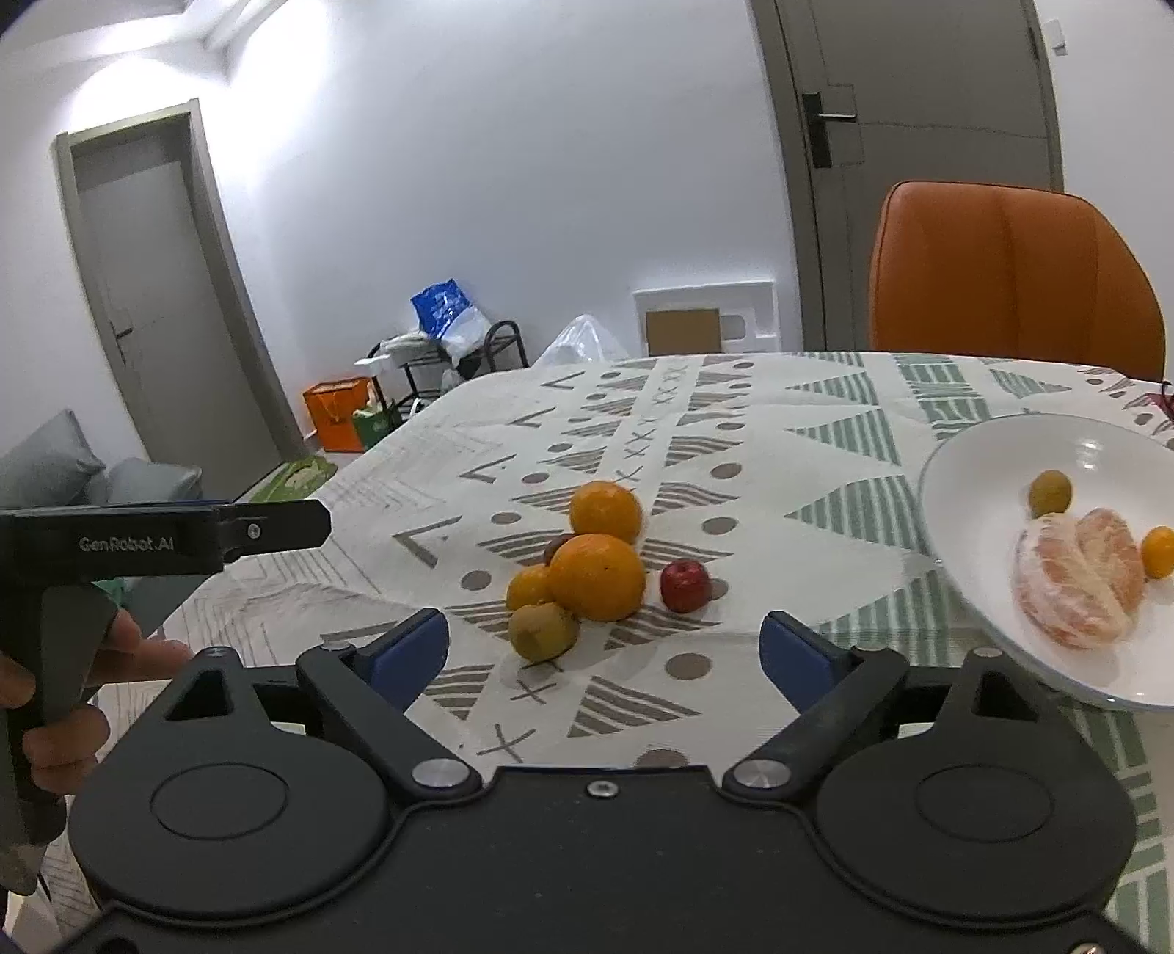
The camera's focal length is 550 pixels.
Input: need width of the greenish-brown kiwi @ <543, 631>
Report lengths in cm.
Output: 3.1 cm
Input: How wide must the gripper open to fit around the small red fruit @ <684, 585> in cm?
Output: 2.4 cm
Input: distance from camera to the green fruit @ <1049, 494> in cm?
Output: 21.2 cm
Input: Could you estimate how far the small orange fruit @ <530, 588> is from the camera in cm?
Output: 25.0 cm
